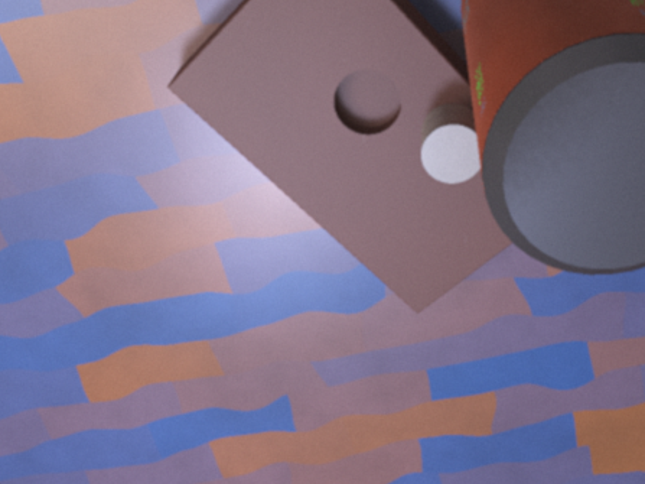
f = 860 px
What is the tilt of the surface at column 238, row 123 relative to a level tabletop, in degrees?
0
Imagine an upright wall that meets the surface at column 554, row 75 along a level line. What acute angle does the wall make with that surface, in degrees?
46
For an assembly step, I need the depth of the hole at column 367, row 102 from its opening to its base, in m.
0.007
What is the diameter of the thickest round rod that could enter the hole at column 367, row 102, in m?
0.023
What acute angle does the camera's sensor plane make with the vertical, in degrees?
59
